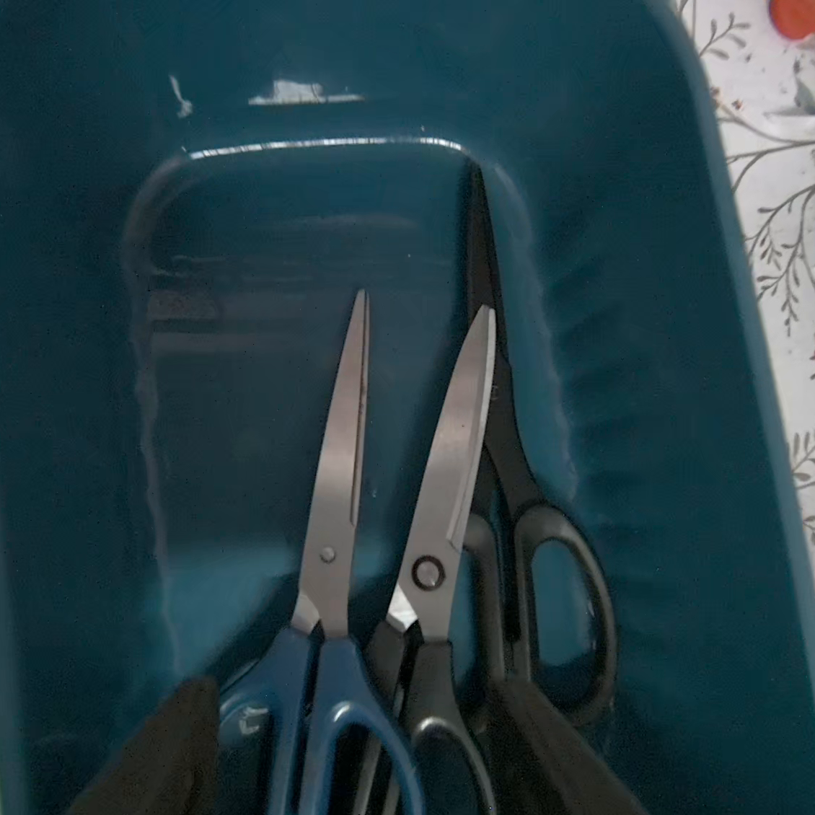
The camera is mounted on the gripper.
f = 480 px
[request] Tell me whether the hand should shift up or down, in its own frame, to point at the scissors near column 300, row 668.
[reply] Down.
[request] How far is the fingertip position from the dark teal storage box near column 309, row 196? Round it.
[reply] About 6 in.
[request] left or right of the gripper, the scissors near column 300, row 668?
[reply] Left.
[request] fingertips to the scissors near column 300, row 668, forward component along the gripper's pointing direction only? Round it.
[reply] About 1 in.
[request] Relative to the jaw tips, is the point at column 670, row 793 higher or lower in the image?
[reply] Lower.
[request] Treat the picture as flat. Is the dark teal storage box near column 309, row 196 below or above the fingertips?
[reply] Above.
